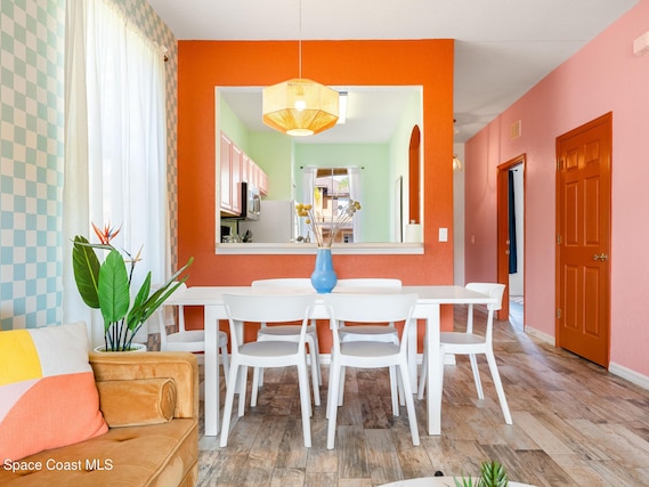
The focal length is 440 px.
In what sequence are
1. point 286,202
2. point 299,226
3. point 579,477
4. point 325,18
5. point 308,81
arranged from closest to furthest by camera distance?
point 579,477 < point 308,81 < point 325,18 < point 286,202 < point 299,226

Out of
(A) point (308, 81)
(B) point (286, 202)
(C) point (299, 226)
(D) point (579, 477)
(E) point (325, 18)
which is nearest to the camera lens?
(D) point (579, 477)

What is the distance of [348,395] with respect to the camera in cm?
299

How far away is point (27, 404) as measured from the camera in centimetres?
125

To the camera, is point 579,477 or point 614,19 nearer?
point 579,477

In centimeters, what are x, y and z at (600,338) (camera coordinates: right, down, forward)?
(230, 79, 371)

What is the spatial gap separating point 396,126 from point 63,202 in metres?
5.65

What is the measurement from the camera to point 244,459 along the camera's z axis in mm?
2102

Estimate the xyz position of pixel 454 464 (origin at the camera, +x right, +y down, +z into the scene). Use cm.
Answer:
(59, 101, 203)

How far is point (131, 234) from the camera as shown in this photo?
2866mm

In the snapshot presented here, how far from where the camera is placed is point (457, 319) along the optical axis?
5.86m

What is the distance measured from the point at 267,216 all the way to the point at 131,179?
130 inches

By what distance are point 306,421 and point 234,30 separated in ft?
10.1

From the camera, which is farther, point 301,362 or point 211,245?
point 211,245

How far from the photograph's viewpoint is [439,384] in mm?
2372

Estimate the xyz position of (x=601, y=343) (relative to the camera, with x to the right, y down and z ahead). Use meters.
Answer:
(2.29, 0.83, 3.69)

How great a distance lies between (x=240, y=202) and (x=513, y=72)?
10.7 ft

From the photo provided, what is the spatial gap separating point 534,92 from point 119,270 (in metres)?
4.80

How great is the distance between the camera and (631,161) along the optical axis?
3.34 m

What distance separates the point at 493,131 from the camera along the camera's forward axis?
6.25 metres

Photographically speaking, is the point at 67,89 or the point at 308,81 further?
the point at 308,81

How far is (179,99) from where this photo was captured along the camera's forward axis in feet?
12.7

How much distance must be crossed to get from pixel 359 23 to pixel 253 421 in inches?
119
